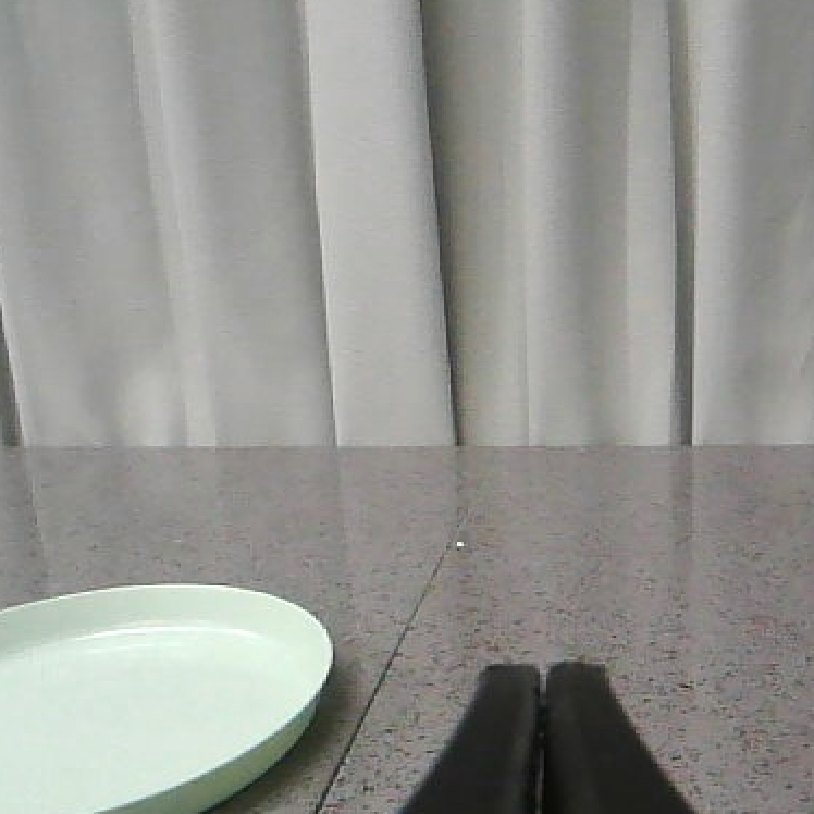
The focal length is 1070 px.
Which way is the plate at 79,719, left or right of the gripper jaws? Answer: Left
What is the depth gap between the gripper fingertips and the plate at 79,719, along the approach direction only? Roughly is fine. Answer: Roughly 248 mm
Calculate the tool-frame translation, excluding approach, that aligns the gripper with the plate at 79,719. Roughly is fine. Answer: 173 mm to the left, 164 mm down
